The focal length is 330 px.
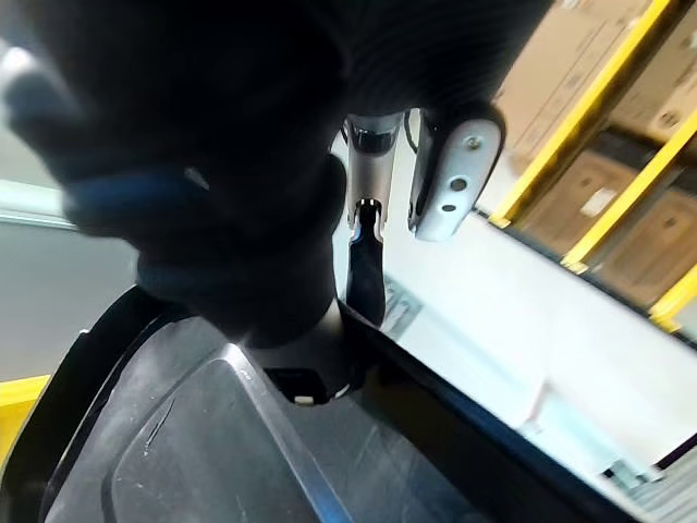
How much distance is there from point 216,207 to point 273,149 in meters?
0.014

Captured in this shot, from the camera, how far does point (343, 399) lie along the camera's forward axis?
0.103m

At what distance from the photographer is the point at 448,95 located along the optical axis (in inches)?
2.46

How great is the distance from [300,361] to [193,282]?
0.037 metres

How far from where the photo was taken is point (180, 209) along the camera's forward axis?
53 millimetres

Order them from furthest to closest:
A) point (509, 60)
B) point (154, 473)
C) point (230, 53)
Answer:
1. point (154, 473)
2. point (509, 60)
3. point (230, 53)

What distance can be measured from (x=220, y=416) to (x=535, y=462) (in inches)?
4.60

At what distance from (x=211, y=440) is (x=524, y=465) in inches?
4.58

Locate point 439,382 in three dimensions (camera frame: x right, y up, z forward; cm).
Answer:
(2.6, -2.9, 8.8)

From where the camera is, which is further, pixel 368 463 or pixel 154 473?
pixel 154 473

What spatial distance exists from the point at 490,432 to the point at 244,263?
0.229 feet

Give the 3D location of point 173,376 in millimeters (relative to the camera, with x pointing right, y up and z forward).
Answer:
(-82, -50, 159)

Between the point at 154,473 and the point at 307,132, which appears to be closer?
the point at 307,132

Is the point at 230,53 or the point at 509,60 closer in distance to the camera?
the point at 230,53

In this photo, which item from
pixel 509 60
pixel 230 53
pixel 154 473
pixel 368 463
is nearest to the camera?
pixel 230 53

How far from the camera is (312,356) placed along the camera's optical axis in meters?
0.088

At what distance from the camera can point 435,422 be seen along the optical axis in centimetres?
8.4

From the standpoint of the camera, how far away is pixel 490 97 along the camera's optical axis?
0.070 m

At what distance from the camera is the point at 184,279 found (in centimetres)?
6.3

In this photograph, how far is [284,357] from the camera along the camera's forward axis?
0.086m

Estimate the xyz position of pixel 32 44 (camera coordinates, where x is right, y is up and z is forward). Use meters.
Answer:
(-0.037, 0.028, 0.038)

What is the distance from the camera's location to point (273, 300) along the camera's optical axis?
0.070 meters

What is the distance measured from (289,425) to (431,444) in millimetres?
52
